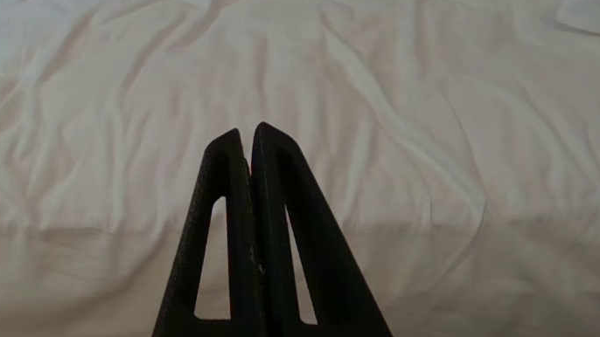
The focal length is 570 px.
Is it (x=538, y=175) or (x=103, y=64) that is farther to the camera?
(x=103, y=64)

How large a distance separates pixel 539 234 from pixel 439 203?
75 mm

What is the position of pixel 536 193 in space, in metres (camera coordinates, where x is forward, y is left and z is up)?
(0.445, -0.167, -0.018)

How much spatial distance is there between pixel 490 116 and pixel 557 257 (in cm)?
11.7

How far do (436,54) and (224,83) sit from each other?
199 millimetres

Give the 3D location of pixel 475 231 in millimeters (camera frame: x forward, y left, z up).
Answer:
(435, -123, -46)

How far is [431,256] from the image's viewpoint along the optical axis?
17.27 inches

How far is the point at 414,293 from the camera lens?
1.483 feet

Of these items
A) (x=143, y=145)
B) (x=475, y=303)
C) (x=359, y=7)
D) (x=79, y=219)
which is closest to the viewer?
(x=79, y=219)

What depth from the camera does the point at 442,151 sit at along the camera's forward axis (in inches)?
17.94

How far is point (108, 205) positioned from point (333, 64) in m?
0.24

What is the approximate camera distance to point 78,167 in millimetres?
410

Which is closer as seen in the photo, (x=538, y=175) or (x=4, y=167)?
(x=4, y=167)

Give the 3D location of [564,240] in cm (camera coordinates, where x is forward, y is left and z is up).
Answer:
(44.6, -18.7, -5.2)

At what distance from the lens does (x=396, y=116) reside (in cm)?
47.4

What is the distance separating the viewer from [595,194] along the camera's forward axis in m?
0.45

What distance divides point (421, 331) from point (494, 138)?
16.3 centimetres

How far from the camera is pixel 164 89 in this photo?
0.46m

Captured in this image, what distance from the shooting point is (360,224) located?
0.42 m

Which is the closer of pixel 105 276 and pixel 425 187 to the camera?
pixel 105 276

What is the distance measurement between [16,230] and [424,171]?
30.9 centimetres

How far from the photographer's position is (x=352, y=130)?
1.505ft

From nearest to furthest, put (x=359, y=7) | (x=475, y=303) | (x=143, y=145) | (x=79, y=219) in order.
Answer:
(x=79, y=219) < (x=143, y=145) < (x=475, y=303) < (x=359, y=7)
